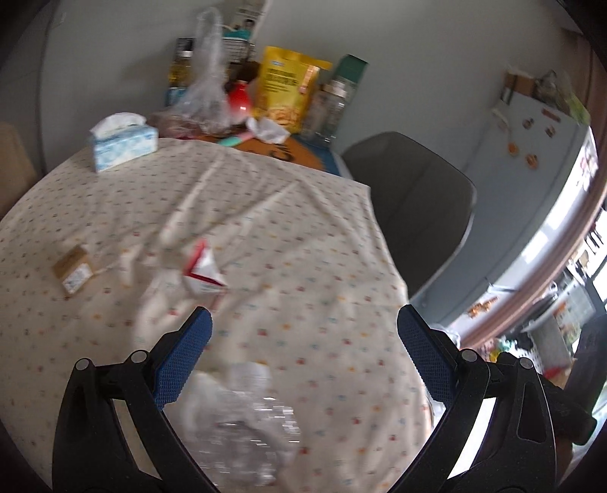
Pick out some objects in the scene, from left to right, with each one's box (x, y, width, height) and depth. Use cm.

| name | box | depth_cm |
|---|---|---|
| blue tissue box | [91, 125, 67, 47] | 32.2 |
| clear plastic bag | [154, 7, 76, 131] | 49.8 |
| cooking oil bottle | [165, 38, 28, 68] | 48.7 |
| clear plastic bottle | [169, 51, 23, 36] | 49.0 |
| red and white packet | [183, 239, 44, 72] | 22.3 |
| red bottle | [228, 80, 24, 45] | 57.3 |
| crumpled white tissue | [246, 117, 44, 27] | 62.9 |
| yellow food bag | [255, 46, 77, 87] | 58.2 |
| clear plastic bottle | [300, 80, 47, 68] | 65.6 |
| gray chair | [342, 132, 134, 166] | 64.4 |

